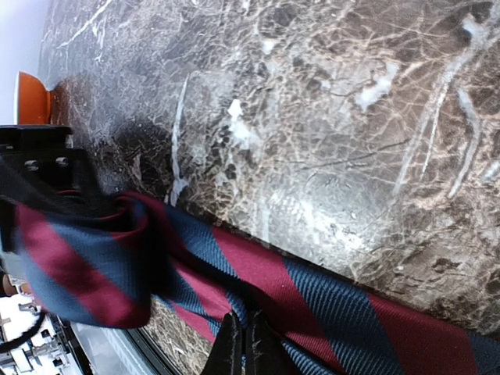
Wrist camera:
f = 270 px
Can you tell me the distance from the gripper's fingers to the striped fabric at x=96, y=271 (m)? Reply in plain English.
The striped fabric at x=96, y=271 lies roughly 0.061 m from the fingertips.
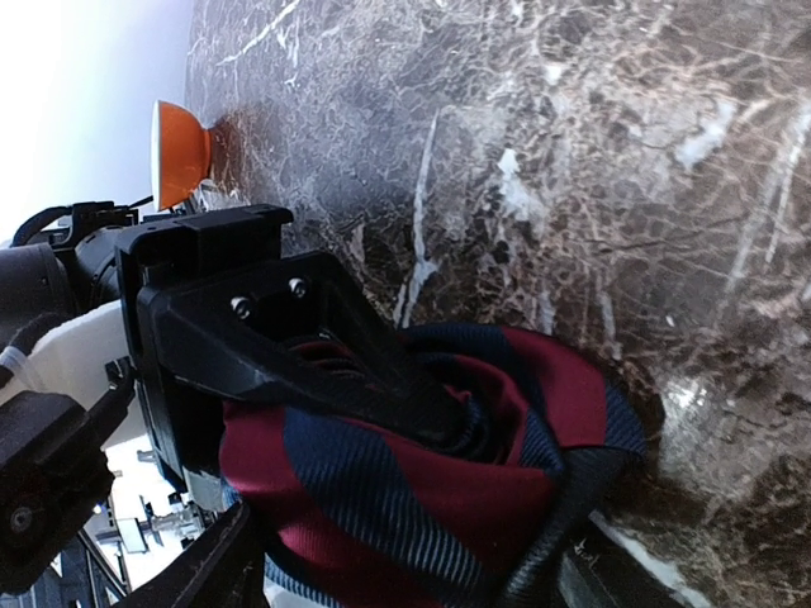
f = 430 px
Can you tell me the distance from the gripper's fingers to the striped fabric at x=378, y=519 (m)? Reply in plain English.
The striped fabric at x=378, y=519 lies roughly 0.020 m from the fingertips.
